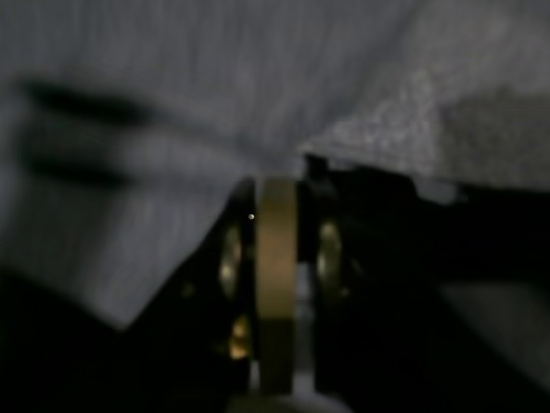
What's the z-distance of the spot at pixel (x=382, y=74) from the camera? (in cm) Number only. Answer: 18.9
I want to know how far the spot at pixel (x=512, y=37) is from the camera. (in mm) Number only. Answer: 174
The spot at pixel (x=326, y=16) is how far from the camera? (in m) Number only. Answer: 0.200
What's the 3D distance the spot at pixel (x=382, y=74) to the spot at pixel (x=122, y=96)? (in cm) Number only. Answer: 11.4
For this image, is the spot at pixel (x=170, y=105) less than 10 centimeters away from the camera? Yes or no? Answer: No
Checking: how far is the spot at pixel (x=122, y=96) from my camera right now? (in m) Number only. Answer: 0.228
